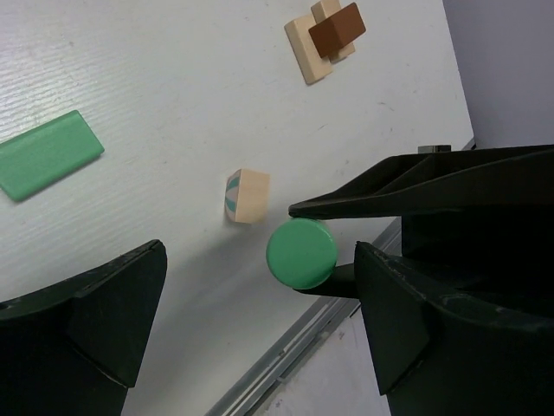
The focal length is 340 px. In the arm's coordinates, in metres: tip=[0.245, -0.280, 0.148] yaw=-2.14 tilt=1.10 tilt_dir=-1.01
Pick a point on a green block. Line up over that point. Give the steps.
Green block: pixel (37, 158)
Spot straight below the gripper: (258, 249)
Error right in the picture ≈ -0.074 m
Error up in the picture ≈ 0.051 m
Picture right, in the arm's axes = (cos(yaw), sin(yaw)) = (cos(-2.14), sin(-2.14)) = (-0.539, -0.842)
Picture up, in the arm's axes = (-sin(yaw), cos(yaw)) = (0.842, -0.539)
Move = error right · picture right + error up · picture up = -0.074 · (-0.539, -0.842) + 0.051 · (0.842, -0.539) = (0.083, 0.035) m
Target = tip + move = (0.245, -0.280) + (0.083, 0.035) = (0.328, -0.245) m
Distance to move = √(0.083² + 0.035²) = 0.090 m
Already lined up (within 0.02 m)? 0.090 ≥ 0.02, so no
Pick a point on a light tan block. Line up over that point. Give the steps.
Light tan block: pixel (314, 67)
Spot straight below the gripper: (258, 249)
Error right in the picture ≈ 0.150 m
Error up in the picture ≈ 0.170 m
Picture right, in the arm's axes = (cos(yaw), sin(yaw)) = (cos(-2.14), sin(-2.14)) = (-0.539, -0.842)
Picture up, in the arm's axes = (-sin(yaw), cos(yaw)) = (0.842, -0.539)
Move = error right · picture right + error up · picture up = 0.150 · (-0.539, -0.842) + 0.170 · (0.842, -0.539) = (0.062, -0.218) m
Target = tip + move = (0.245, -0.280) + (0.062, -0.218) = (0.307, -0.498) m
Distance to move = √(0.062² + (-0.218)²) = 0.227 m
Already lined up (within 0.02 m)? 0.227 ≥ 0.02, so no
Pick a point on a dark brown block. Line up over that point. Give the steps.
Dark brown block: pixel (341, 28)
Spot straight below the gripper: (258, 249)
Error right in the picture ≈ 0.152 m
Error up in the picture ≈ 0.196 m
Picture right, in the arm's axes = (cos(yaw), sin(yaw)) = (cos(-2.14), sin(-2.14)) = (-0.539, -0.842)
Picture up, in the arm's axes = (-sin(yaw), cos(yaw)) = (0.842, -0.539)
Move = error right · picture right + error up · picture up = 0.152 · (-0.539, -0.842) + 0.196 · (0.842, -0.539) = (0.083, -0.234) m
Target = tip + move = (0.245, -0.280) + (0.083, -0.234) = (0.328, -0.514) m
Distance to move = √(0.083² + (-0.234)²) = 0.248 m
Already lined up (within 0.02 m)? 0.248 ≥ 0.02, so no
